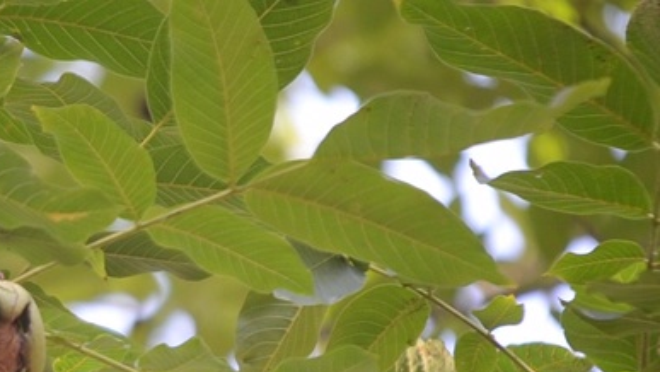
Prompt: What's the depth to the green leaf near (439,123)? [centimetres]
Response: 86.5

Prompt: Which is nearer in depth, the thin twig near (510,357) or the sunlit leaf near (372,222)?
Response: sunlit leaf

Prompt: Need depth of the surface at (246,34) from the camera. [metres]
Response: 0.895

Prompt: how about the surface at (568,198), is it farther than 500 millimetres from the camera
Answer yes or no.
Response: yes

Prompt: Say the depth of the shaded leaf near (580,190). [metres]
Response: 1.005

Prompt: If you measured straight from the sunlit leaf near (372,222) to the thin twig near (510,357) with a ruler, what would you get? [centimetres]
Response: 24.3

